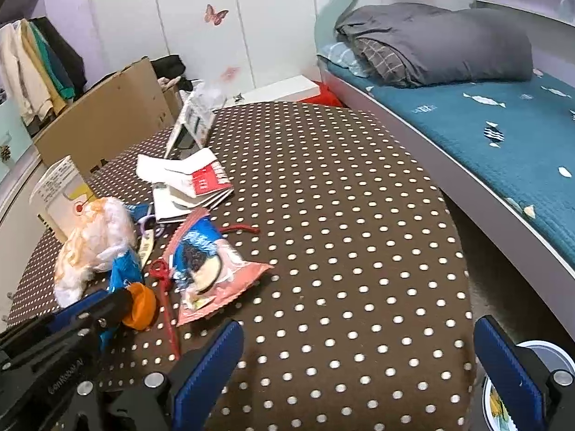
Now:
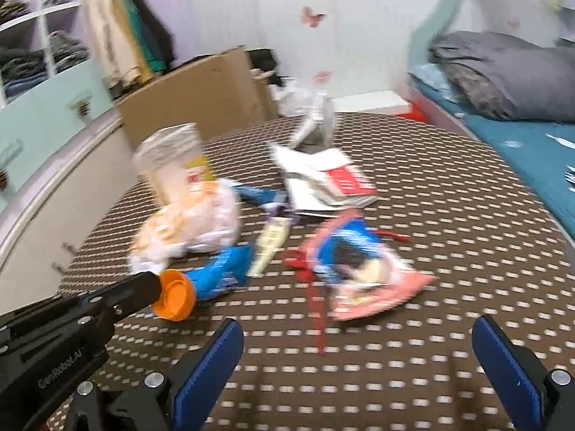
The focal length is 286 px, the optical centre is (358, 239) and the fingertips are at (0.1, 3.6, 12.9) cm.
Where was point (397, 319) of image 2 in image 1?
[240, 317]
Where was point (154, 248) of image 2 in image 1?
[68, 275]
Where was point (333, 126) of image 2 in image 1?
[211, 125]
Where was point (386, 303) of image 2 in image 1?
[221, 302]
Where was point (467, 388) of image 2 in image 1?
[311, 387]
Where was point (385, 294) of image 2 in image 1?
[221, 293]
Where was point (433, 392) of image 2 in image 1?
[271, 394]
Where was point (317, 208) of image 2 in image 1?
[174, 214]
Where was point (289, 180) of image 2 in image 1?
[154, 191]
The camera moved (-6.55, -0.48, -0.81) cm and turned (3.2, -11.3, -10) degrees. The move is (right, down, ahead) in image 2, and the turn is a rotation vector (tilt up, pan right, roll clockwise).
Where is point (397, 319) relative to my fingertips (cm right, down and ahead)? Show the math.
In image 1: (240, 317)
Lens distortion: too large to triangulate
Estimated depth ≈ 16.2 cm
Right of the camera ≈ 2.3 cm
Down from the camera ≈ 4.7 cm
Offset = (right, down, depth) - fingertips = (2.3, 4.7, 16.2) - (0.1, 3.6, 12.9) = (2.2, 1.1, 3.3) cm
Between the fingers? no
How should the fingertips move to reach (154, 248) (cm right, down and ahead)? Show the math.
In image 1: (68, 275)
Lens distortion: too large to triangulate
Estimated depth ≈ 20.1 cm
Right of the camera ≈ -17.7 cm
Down from the camera ≈ 0.8 cm
Offset = (right, down, depth) - fingertips = (-17.7, 0.8, 20.1) - (0.1, 3.6, 12.9) = (-17.8, -2.8, 7.2) cm
Between the fingers? no
